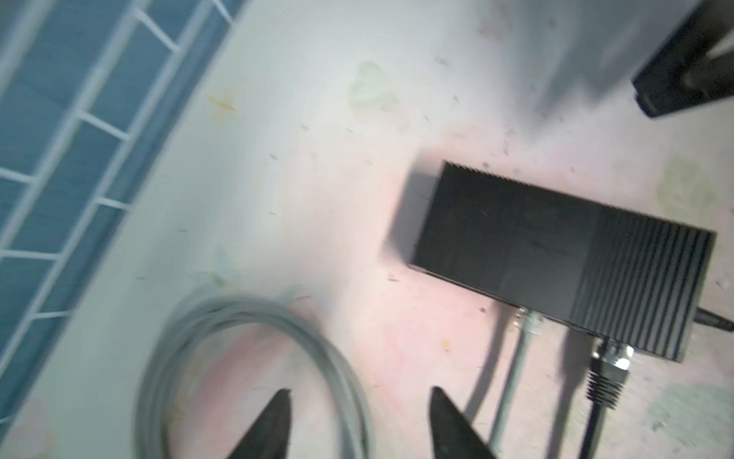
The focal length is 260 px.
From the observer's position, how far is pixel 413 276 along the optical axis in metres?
0.184

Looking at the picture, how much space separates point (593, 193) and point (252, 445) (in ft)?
0.736

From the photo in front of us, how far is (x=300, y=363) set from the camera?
0.629ft

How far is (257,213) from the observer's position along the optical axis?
0.703ft

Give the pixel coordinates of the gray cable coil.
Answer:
[238,349]

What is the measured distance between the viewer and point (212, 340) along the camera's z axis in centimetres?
20.8

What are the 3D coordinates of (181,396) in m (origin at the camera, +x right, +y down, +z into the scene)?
(-0.142, 0.111, 0.208)

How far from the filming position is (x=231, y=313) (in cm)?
20.8

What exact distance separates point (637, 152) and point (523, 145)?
0.220 ft

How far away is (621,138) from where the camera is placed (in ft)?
0.554

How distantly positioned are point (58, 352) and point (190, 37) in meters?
0.305

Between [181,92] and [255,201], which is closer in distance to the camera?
[255,201]

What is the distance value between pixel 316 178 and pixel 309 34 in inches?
4.91

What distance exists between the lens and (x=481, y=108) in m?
0.188

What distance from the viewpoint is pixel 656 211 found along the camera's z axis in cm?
16.2

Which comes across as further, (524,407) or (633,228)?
(524,407)

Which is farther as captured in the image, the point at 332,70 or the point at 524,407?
the point at 332,70

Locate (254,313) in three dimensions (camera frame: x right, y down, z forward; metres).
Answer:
(-0.082, 0.047, 0.204)
